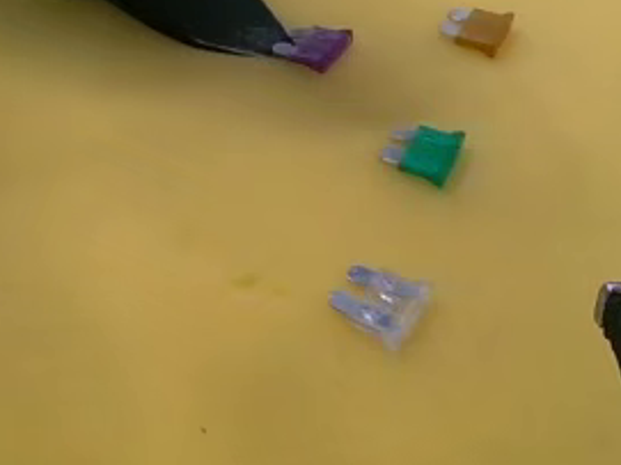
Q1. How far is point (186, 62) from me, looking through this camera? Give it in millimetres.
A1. 252

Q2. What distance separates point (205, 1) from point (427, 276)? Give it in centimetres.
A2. 11.1

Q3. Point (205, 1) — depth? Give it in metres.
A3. 0.263

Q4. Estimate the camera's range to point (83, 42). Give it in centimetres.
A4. 25.3

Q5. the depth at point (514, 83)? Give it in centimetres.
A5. 25.7

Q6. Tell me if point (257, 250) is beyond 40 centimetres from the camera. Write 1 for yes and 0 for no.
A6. 0

